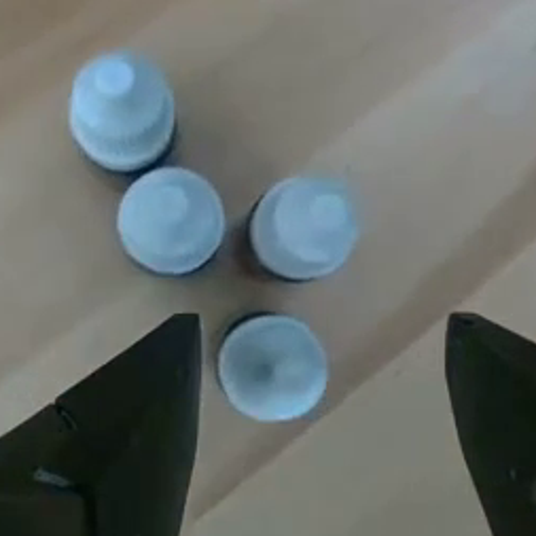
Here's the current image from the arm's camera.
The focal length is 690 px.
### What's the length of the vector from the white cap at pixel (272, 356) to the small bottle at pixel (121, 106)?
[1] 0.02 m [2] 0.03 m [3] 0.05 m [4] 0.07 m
3

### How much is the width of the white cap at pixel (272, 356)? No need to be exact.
0.02 m

